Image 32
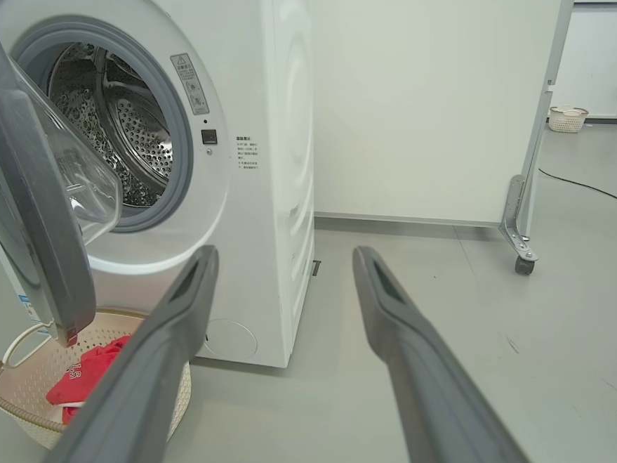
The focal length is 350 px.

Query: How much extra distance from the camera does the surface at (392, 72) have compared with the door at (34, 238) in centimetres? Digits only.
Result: 71.3
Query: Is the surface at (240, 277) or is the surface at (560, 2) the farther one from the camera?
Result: surface at (560, 2)
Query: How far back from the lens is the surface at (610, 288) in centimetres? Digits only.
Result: 91.7
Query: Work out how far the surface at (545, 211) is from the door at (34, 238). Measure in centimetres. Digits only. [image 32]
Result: 159.0
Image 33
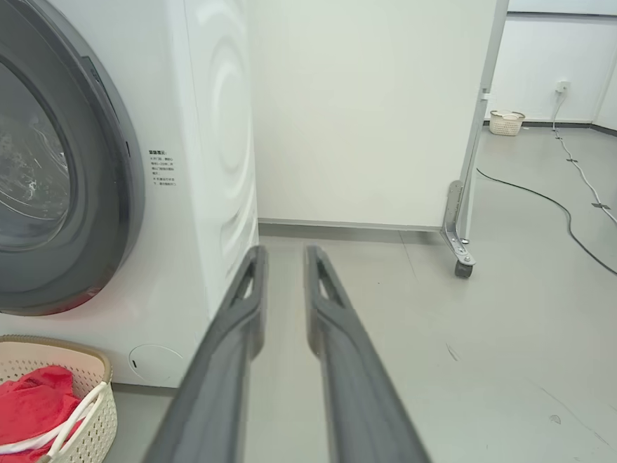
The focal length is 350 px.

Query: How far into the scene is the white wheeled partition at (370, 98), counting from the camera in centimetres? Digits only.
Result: 95.9
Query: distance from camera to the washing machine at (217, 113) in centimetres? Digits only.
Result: 53.0
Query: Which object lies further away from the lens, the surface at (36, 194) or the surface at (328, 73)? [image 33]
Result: surface at (328, 73)
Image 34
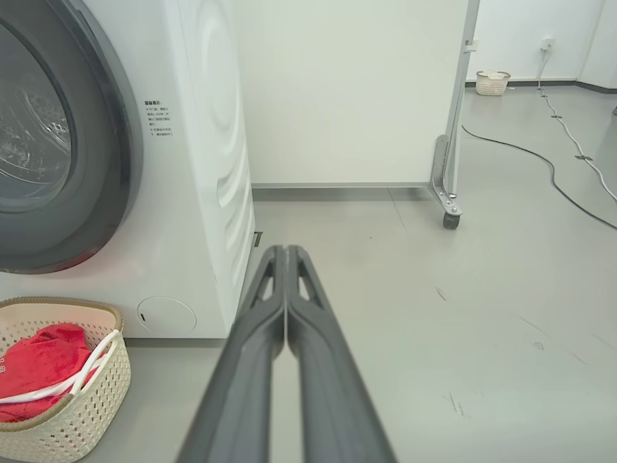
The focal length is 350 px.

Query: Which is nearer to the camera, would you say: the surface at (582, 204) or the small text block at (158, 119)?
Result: small text block at (158, 119)
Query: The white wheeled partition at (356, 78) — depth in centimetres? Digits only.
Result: 99.4
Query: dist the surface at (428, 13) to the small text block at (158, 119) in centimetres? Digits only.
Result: 79.8
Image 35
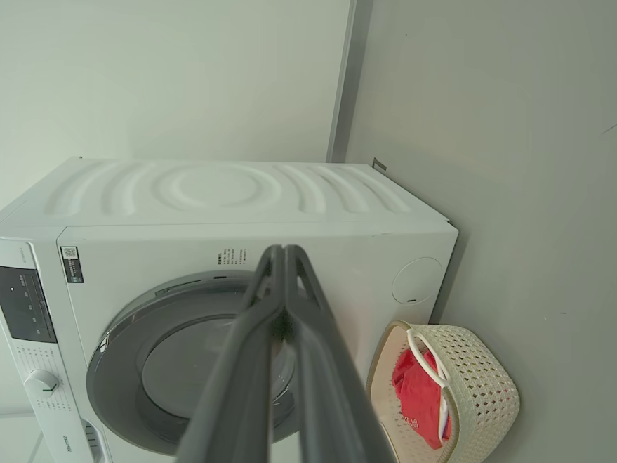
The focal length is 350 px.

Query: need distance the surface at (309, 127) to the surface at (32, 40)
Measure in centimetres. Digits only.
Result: 58.2
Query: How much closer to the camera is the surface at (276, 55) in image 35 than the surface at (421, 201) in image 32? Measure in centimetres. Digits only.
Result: 36.3
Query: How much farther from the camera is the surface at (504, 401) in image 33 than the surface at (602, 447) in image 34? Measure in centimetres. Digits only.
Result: 13.7
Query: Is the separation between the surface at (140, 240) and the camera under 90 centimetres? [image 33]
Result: Yes.
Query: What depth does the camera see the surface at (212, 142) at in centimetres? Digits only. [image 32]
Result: 49.8
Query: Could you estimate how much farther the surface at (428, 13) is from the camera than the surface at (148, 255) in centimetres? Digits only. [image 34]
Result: 38.5
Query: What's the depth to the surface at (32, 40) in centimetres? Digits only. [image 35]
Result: 62.5
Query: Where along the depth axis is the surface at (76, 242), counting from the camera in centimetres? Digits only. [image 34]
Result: 46.9
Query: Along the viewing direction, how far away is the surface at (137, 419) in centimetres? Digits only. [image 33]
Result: 55.9
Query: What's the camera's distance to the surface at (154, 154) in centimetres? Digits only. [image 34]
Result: 46.2
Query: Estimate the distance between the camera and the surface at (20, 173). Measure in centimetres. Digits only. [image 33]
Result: 46.1
